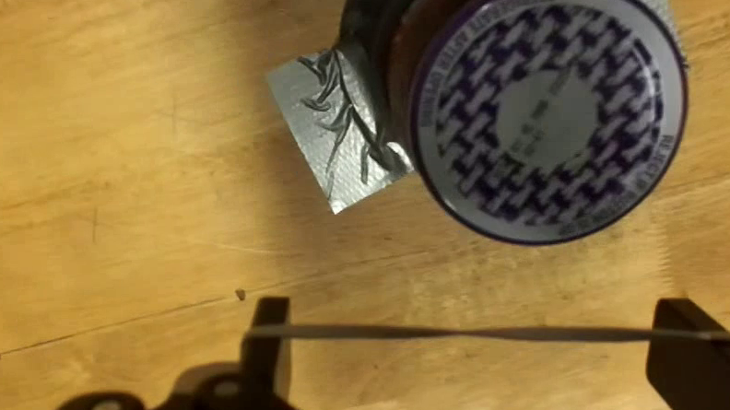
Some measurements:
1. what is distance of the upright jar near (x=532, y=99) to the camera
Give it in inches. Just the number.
6.4
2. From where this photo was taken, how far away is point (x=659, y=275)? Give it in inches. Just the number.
12.4
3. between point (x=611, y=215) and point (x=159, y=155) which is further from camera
point (x=159, y=155)
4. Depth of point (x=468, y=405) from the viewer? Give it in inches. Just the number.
13.4
